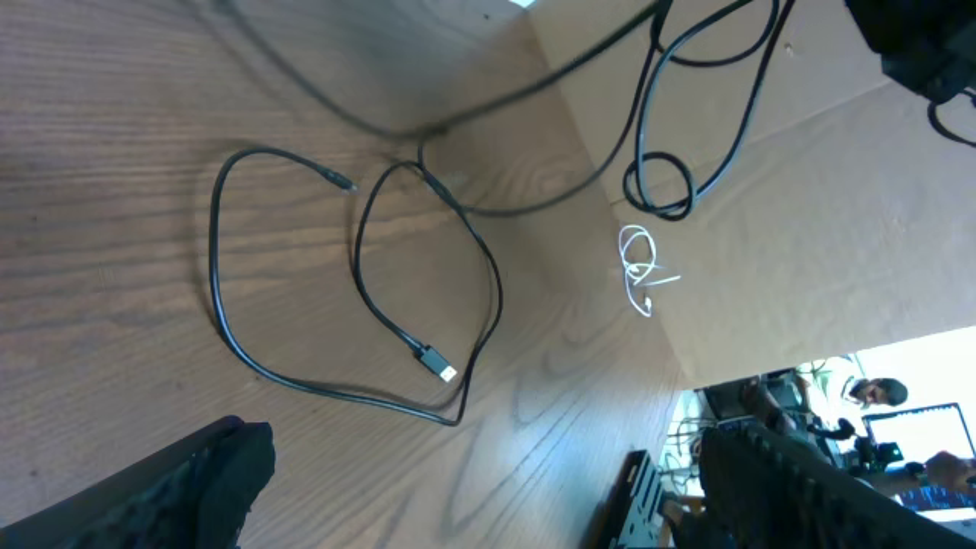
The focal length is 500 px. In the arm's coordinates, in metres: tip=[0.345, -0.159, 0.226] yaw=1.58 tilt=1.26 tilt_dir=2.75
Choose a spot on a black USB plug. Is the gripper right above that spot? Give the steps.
Black USB plug: at (432, 359)
Where the gripper would land: (78, 541)
Error right in the image ~ 0.196 m
Error up in the image ~ 0.159 m
Image right, in the arm's axes = (cos(yaw), sin(yaw)) = (cos(1.58), sin(1.58)) = (-0.009, 1.000)
Image up, in the arm's axes = (-sin(yaw), cos(yaw)) = (-1.000, -0.009)
Move = error right * image right + error up * image up = 0.196 * (-0.009, 1.000) + 0.159 * (-1.000, -0.009) = (-0.161, 0.195) m
Goal = tip + move = (0.345, -0.159) + (-0.161, 0.195) = (0.184, 0.036) m
Distance to move = sqrt((-0.161)**2 + 0.195**2) = 0.253 m
Lined up (within 0.02 m)? 0.253 >= 0.02, so no
